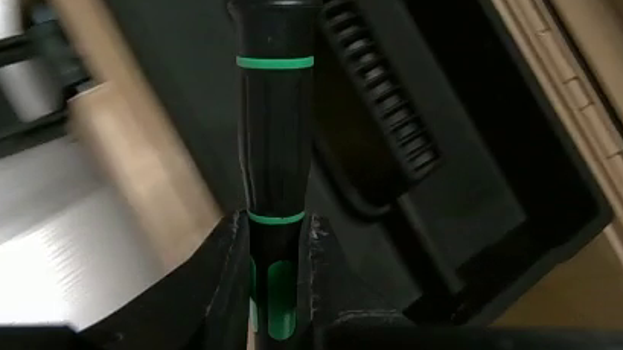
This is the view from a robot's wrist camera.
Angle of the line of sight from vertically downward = 29°
